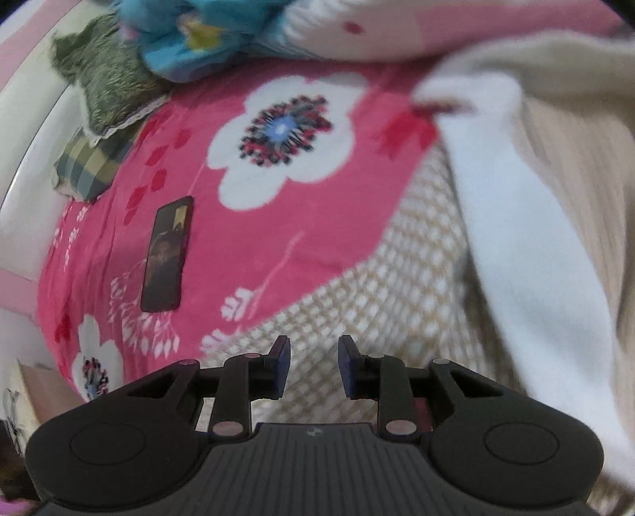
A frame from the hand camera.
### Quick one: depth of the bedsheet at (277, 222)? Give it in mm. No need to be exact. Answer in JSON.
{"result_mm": 308}

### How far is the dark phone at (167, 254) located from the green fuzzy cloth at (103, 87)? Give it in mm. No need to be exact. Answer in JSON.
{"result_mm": 473}

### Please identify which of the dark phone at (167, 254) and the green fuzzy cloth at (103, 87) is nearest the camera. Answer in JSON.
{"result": "dark phone"}

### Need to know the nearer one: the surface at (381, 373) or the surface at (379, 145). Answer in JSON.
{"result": "surface at (381, 373)"}

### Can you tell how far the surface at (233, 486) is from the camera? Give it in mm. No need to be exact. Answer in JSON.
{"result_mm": 38}

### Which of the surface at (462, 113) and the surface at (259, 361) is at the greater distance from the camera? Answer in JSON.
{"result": "surface at (462, 113)"}

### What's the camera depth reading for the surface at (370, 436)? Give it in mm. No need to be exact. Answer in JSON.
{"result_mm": 54}

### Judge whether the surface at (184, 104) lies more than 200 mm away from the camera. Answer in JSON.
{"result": true}

